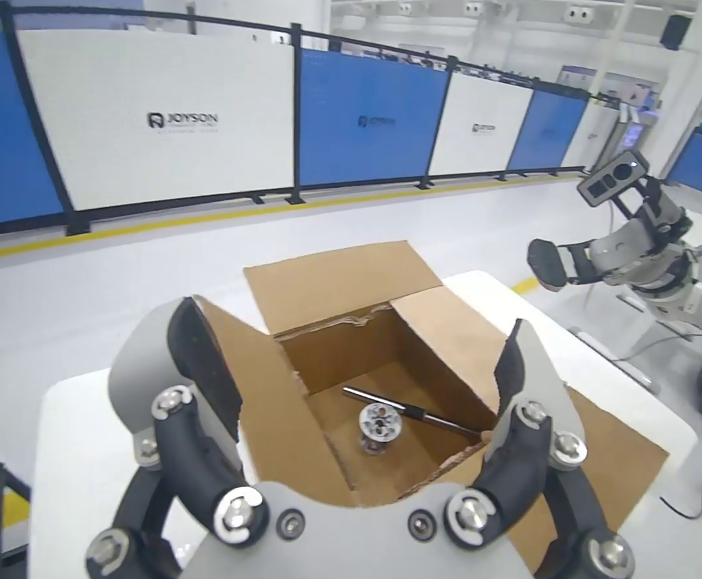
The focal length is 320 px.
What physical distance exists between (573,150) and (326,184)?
11.513ft

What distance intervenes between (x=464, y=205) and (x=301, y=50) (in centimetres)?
184.5

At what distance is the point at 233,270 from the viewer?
71.20 inches

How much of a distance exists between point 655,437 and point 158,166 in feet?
8.446

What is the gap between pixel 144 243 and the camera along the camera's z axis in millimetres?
1920

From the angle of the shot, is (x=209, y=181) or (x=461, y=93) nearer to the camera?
(x=209, y=181)

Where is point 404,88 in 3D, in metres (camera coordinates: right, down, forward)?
(0.432, -1.628, 2.560)

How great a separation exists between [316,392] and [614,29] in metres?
6.570

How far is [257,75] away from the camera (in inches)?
79.90

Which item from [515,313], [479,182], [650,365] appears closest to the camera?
[515,313]

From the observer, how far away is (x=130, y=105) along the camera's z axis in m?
1.785

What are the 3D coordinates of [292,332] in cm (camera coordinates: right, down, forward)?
(-7.7, 5.8, 41.5)

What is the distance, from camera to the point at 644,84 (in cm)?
419.3

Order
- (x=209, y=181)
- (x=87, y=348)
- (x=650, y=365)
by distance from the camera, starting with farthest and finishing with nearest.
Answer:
(x=209, y=181), (x=650, y=365), (x=87, y=348)

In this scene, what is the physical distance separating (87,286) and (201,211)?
981 millimetres

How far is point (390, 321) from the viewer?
50.8 cm

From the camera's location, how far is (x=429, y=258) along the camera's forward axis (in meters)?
2.180

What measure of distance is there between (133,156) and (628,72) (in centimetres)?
639.5

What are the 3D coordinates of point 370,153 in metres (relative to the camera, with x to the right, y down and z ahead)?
(0.172, -1.178, 2.751)

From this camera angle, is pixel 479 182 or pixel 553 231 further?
pixel 479 182

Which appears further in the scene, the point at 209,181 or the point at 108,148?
the point at 209,181

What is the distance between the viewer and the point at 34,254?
1.716 meters

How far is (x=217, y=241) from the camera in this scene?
2029mm
